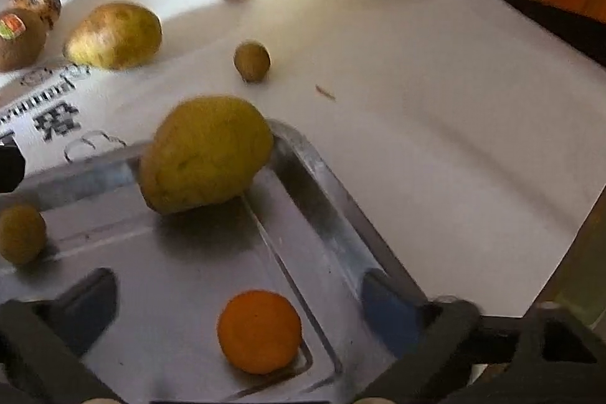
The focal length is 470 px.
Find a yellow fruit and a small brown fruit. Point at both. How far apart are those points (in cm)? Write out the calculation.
Yellow fruit: pixel (207, 152), depth ≈ 21.7 cm
Small brown fruit: pixel (252, 62), depth ≈ 31.7 cm
Offset in the image plane ≈ 6.9 cm
Depth offset = 31.7 − 21.7 = 10.0 cm
Straight-line distance = √(offset in the image plane² + depth offset²) = √(6.9² + 10.0²) = 12.1 cm
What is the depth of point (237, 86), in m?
0.33
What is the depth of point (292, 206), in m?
0.25
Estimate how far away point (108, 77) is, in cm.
34.3
